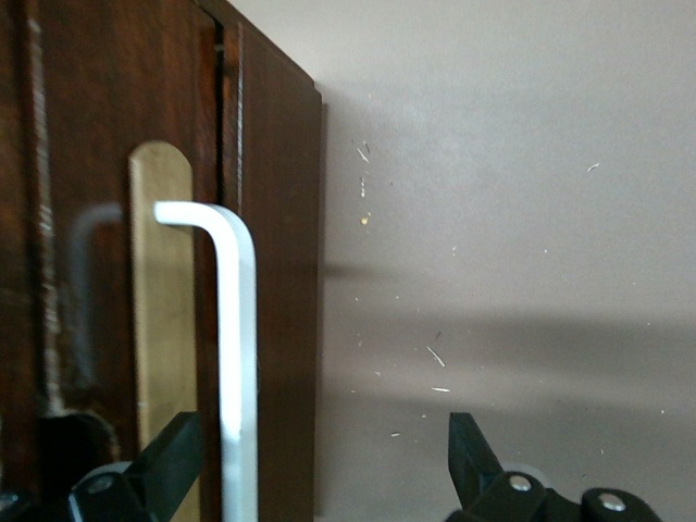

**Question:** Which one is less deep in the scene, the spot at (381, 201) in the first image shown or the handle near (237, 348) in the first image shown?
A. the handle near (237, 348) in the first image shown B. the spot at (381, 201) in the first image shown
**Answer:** A

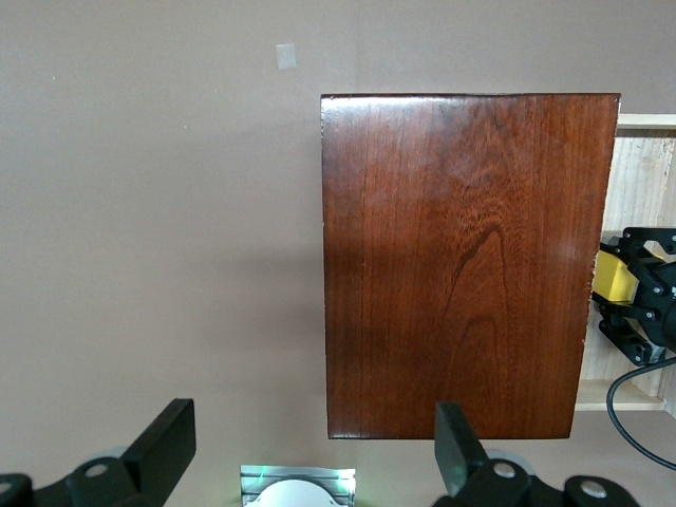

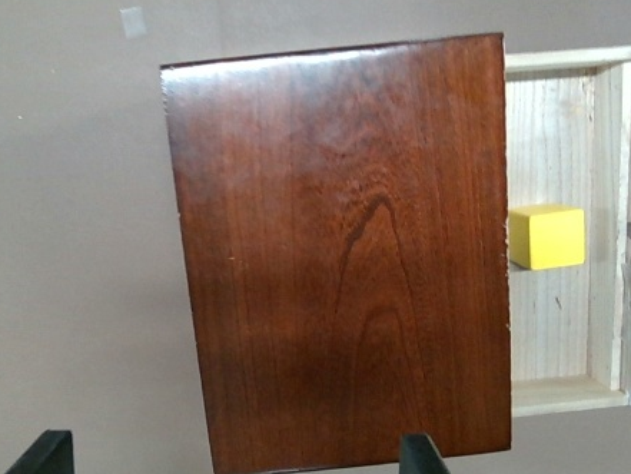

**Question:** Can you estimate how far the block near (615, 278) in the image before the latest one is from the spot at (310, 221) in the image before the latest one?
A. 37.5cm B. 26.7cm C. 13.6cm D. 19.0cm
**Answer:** A

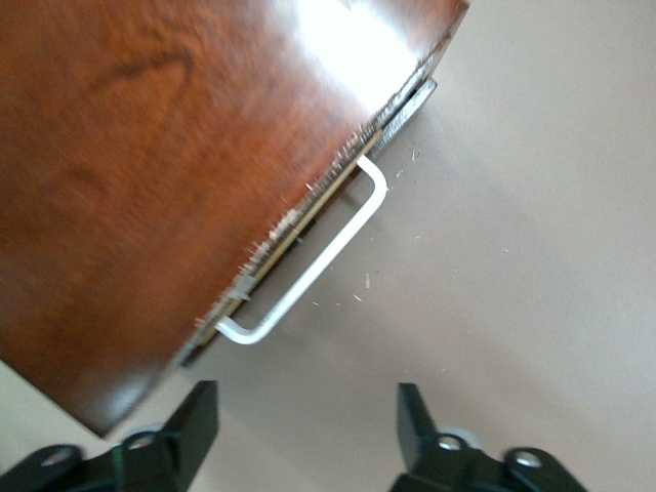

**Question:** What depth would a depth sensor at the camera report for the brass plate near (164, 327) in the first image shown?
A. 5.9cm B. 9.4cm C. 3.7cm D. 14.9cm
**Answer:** D

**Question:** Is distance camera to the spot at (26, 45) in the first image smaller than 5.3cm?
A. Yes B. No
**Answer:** B

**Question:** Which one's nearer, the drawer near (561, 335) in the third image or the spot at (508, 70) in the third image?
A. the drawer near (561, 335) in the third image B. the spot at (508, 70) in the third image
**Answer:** B

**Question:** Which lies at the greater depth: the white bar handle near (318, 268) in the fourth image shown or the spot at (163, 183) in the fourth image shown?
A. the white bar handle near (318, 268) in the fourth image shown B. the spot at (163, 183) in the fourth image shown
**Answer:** A

